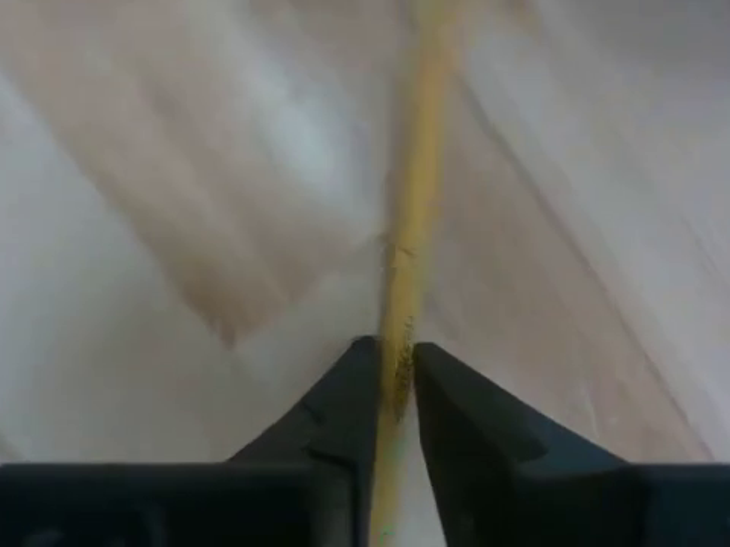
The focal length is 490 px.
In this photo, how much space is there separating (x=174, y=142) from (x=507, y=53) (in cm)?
6.4

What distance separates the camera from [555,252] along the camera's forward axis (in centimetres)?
10.2

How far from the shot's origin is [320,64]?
87 mm

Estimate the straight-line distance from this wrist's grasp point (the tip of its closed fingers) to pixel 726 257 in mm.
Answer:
81

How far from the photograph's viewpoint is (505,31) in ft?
0.312

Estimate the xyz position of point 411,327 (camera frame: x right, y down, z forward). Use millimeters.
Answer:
(9, 10, 95)

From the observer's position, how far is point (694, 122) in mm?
112

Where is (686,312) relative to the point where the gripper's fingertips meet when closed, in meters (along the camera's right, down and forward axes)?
(0.066, -0.010, 0.004)

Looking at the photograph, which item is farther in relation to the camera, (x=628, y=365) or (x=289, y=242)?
(x=628, y=365)

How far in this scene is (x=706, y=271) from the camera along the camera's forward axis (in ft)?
0.377

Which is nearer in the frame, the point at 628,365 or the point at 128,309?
the point at 128,309

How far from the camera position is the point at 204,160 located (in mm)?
84

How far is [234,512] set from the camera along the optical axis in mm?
35

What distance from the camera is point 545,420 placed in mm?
70

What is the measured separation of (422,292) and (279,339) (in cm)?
2.8

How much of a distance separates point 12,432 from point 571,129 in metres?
0.118

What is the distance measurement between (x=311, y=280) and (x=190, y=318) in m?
0.022

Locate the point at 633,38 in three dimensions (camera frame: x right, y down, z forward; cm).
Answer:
(5.6, -4.9, 10.4)

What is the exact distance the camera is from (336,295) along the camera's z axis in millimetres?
91

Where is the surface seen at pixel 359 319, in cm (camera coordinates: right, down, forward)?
(-0.1, 0.9, 9.2)

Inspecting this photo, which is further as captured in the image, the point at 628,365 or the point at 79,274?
the point at 628,365

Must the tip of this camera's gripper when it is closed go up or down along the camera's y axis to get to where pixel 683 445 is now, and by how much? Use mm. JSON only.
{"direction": "down", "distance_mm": 22}

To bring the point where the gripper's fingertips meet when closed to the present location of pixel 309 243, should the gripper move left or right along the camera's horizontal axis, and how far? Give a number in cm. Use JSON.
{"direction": "left", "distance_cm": 1.7}
